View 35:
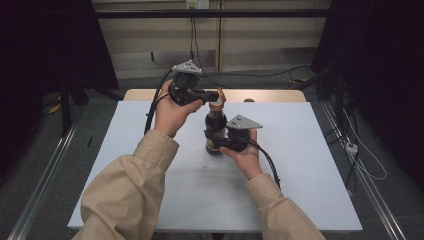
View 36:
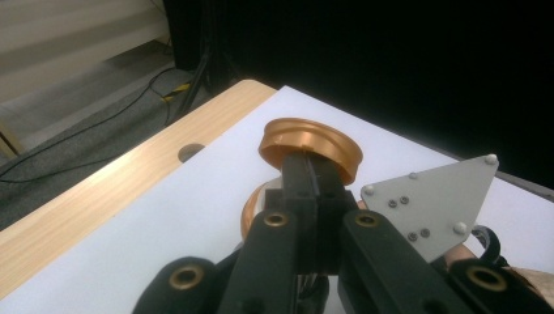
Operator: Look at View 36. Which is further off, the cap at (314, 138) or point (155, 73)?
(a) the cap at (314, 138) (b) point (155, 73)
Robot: (b)
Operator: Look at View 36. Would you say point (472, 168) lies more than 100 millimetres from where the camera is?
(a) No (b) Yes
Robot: (b)
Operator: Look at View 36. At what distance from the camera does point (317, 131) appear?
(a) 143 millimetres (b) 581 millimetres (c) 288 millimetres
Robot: (a)
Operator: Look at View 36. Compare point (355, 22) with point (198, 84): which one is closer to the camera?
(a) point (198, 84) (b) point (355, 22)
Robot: (b)
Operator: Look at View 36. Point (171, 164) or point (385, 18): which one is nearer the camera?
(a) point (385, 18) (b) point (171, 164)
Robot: (b)
